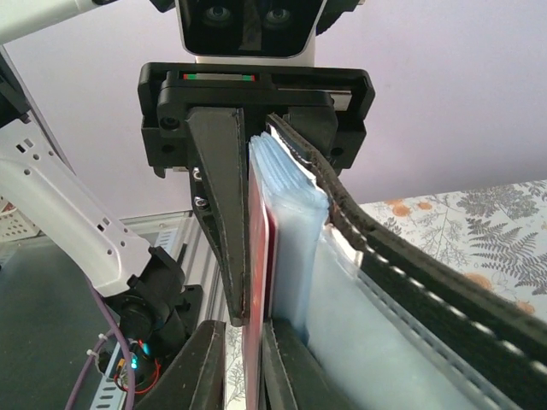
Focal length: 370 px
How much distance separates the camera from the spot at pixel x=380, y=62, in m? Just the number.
0.571
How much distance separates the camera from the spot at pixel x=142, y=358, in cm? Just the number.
45.4
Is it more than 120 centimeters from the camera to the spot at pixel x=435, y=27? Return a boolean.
False
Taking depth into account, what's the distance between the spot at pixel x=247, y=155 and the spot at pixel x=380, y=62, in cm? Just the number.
50.9
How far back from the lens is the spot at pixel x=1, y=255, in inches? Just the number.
29.0
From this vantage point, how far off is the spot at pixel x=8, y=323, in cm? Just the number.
57.2
